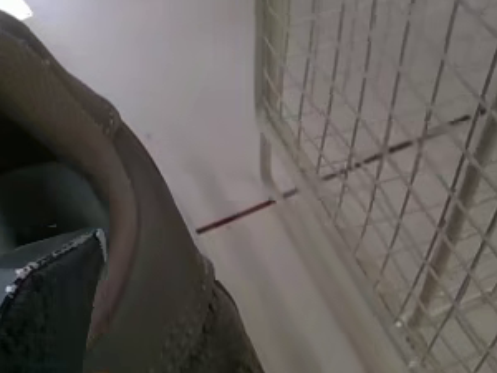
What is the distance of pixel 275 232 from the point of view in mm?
234

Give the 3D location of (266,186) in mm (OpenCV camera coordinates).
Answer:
(7, 0, 245)

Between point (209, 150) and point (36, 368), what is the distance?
7.12 inches

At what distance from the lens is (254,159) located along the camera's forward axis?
0.250m

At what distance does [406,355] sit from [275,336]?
0.042 m

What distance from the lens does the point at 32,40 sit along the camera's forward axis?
138mm

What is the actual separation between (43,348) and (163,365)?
0.046 metres

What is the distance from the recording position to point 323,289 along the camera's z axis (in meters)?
0.219

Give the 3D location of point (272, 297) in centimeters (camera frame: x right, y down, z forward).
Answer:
(0.8, 3.7, 21.8)

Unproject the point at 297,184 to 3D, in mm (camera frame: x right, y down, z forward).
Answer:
(19, -1, 244)

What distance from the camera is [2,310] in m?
0.069

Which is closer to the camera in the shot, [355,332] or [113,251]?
[113,251]

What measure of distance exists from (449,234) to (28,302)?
0.124m

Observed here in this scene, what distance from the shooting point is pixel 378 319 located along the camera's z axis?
0.692 ft

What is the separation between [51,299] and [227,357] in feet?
0.198

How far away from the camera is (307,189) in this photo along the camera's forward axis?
242 mm

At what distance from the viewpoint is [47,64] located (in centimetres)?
13.6

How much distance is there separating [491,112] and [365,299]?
0.104 metres

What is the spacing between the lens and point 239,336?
0.464 ft
